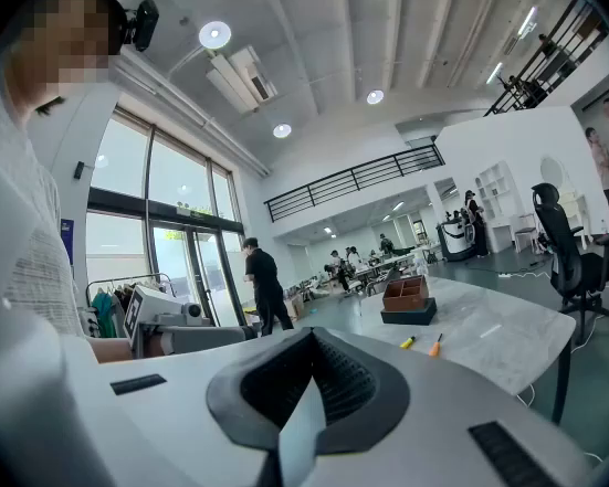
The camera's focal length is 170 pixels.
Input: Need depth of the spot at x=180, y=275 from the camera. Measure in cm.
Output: 258 cm.
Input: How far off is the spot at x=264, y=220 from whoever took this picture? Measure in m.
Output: 5.03 m.
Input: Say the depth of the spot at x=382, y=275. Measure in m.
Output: 2.08 m.
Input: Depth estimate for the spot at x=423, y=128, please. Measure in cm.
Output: 418 cm.
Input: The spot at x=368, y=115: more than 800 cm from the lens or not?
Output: No.
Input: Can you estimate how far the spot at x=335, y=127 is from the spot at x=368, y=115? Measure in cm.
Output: 119 cm.
